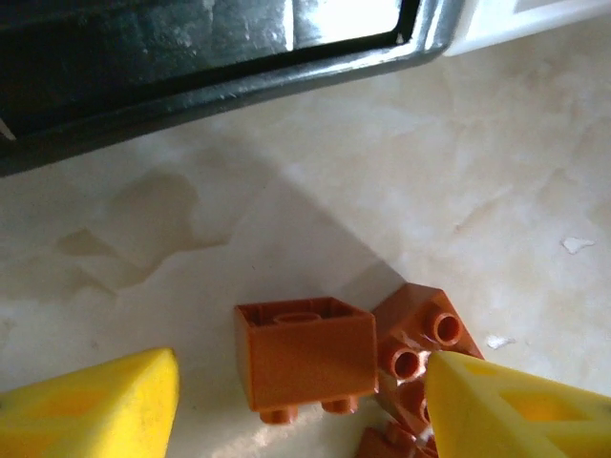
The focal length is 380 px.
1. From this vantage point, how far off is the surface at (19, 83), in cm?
Estimated at 7 cm.
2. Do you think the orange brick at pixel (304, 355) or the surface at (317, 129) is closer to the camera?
The orange brick at pixel (304, 355) is nearer.
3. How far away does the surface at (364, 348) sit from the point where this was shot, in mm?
That's 90 mm.
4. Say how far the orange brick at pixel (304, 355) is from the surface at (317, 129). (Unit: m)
That's roughly 0.07 m.
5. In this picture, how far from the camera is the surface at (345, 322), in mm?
Roughly 89 mm from the viewpoint.
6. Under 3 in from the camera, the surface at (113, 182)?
Nope.
